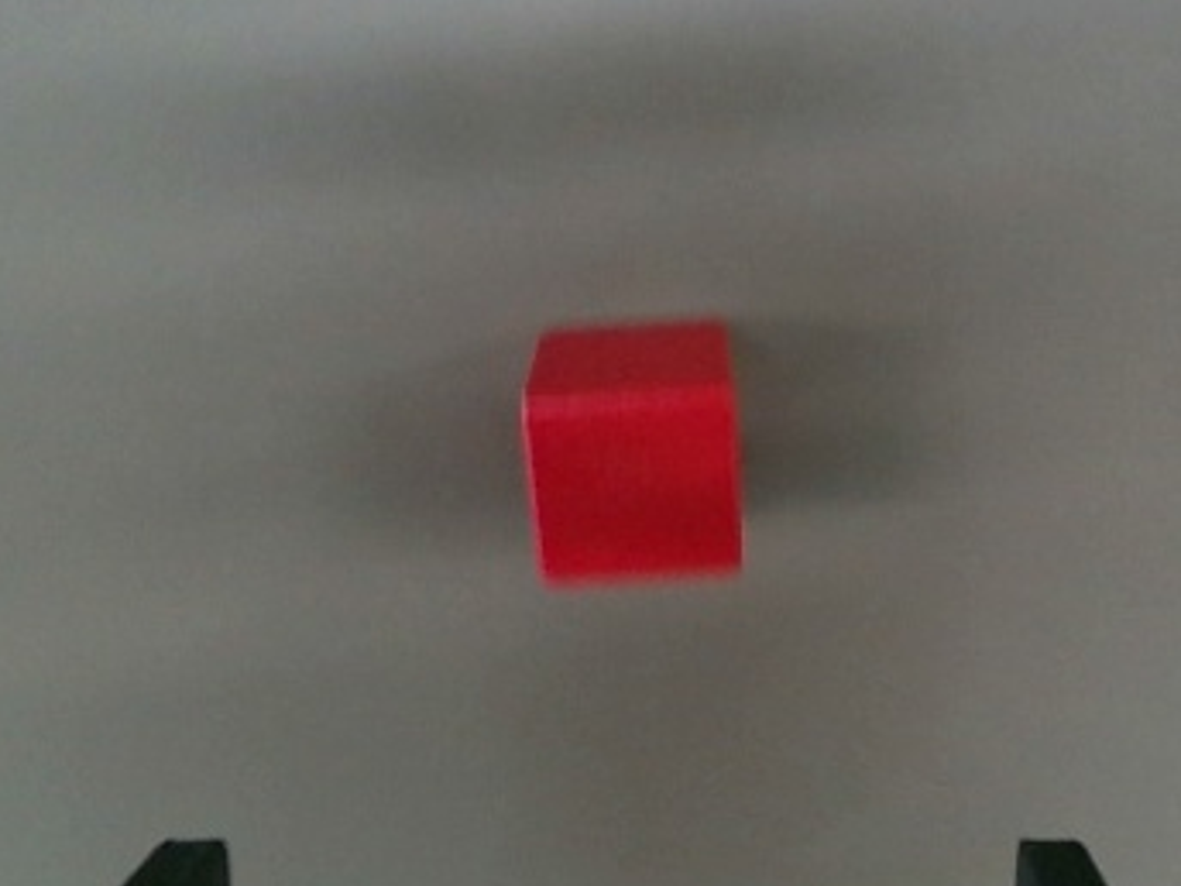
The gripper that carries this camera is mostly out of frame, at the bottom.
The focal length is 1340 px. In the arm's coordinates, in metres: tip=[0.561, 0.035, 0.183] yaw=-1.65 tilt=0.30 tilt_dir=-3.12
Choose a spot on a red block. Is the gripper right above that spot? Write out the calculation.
Red block: pixel (626, 403)
Spot straight below the gripper: (641, 398)
Offset right in the image ≈ -0.004 m
Offset up in the image ≈ 0.000 m
Image right, in the arm's axes = (cos(yaw), sin(yaw)) = (cos(-1.65), sin(-1.65)) = (-0.079, -0.997)
Image up, in the arm's axes = (-sin(yaw), cos(yaw)) = (0.997, -0.079)
Move = offset right * image right + offset up * image up = -0.004 * (-0.079, -0.997) + 0.000 * (0.997, -0.079) = (0.000, 0.004) m
Target = tip + move = (0.561, 0.035) + (0.000, 0.004) = (0.561, 0.039) m
Distance to move = sqrt(0.000^2 + 0.004^2) = 0.004 m
Lined up (within 0.02 m)? 0.004 < 0.02, so yes
